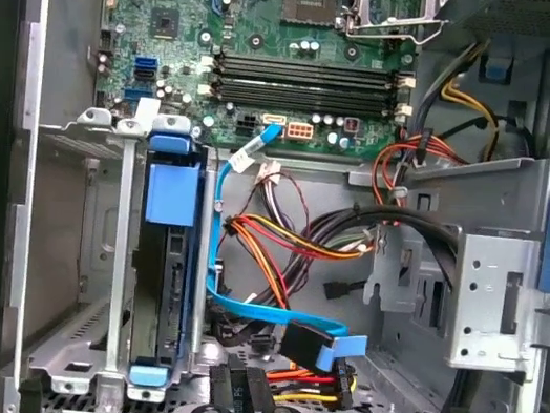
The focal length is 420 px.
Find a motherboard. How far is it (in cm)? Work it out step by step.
Position in the image: (242, 49)
Edges: (99, 49), (413, 66)
Apparent size = √((413 − 99)² + (66 − 49)²) = 314 px
Actual size ≈ 24.5 cm
Depth = focal length × actual size ÷ apparent size = 420 × 24.5 ÷ 314 = 32.8 cm
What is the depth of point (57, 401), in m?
0.19
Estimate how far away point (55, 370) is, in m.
0.20
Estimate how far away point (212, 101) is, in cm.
32.5
